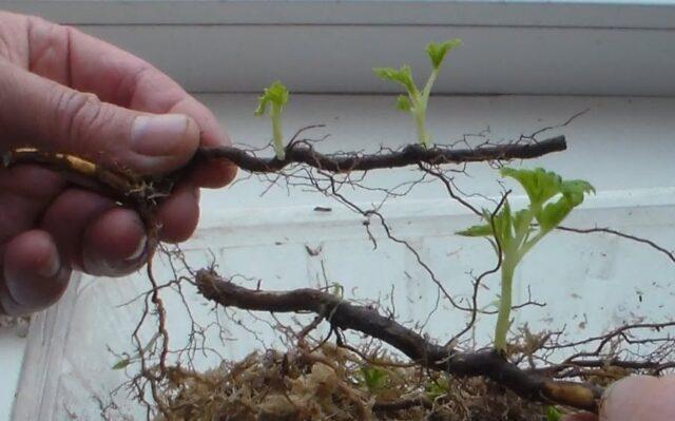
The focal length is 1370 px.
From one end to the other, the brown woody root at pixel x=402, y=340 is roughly 12.5 cm.
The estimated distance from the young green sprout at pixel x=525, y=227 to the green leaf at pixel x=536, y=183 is 1.8 cm.
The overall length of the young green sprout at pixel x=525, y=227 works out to 5.2 cm.
